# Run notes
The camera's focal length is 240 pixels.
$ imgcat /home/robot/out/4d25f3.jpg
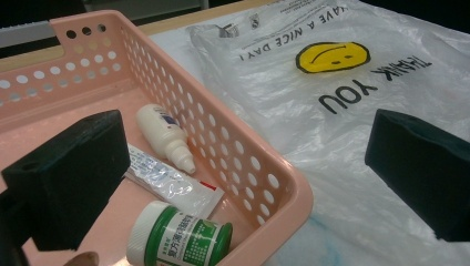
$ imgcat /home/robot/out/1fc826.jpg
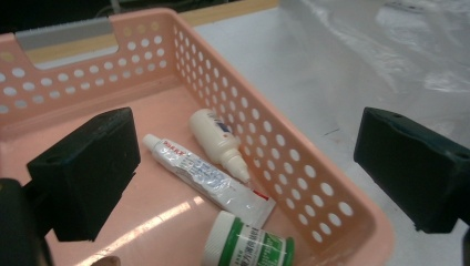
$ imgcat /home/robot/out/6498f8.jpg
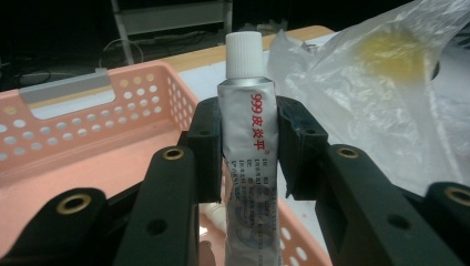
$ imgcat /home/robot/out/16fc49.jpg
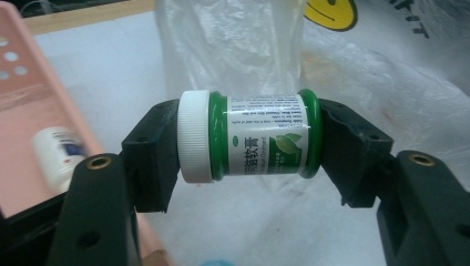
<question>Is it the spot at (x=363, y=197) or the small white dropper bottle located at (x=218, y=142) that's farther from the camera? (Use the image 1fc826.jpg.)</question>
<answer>the small white dropper bottle located at (x=218, y=142)</answer>
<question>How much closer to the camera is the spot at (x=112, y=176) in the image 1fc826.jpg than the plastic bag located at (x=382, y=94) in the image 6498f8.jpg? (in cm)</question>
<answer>16.1 centimetres</answer>
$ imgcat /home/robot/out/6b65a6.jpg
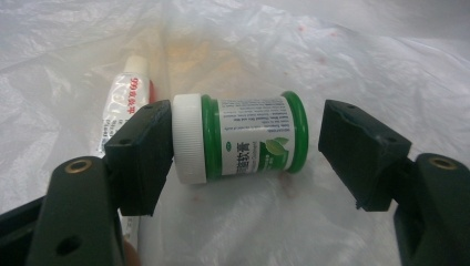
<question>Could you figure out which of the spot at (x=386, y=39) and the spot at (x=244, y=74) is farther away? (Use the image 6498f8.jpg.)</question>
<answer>the spot at (x=386, y=39)</answer>
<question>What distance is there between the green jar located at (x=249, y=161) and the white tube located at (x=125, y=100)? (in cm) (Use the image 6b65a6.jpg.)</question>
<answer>7.4 centimetres</answer>
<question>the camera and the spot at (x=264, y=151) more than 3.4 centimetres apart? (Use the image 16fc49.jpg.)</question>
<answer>yes</answer>
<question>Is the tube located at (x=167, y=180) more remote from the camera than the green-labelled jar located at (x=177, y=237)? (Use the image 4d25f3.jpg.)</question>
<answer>yes</answer>
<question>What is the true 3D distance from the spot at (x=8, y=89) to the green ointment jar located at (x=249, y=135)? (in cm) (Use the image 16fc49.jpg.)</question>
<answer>28.5 centimetres</answer>
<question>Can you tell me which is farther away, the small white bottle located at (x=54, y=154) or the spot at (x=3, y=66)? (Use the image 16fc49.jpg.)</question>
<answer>the spot at (x=3, y=66)</answer>
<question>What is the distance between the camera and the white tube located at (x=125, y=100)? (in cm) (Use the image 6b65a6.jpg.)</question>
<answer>12.6 centimetres</answer>
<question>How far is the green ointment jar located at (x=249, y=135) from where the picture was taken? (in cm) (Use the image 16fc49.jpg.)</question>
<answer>8.4 centimetres</answer>
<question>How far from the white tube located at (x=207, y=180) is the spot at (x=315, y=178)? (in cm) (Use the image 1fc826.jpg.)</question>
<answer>9.2 centimetres</answer>
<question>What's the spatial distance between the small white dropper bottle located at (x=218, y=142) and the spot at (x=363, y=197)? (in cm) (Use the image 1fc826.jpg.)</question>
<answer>12.3 centimetres</answer>
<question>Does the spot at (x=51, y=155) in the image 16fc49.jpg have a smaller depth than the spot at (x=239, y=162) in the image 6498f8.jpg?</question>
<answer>no</answer>
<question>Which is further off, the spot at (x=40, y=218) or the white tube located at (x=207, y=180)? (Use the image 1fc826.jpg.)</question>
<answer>the white tube located at (x=207, y=180)</answer>
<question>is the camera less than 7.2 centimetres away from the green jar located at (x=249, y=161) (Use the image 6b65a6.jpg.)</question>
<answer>no</answer>
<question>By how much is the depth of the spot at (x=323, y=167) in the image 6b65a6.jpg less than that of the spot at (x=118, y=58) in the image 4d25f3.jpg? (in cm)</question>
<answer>15.6 centimetres</answer>
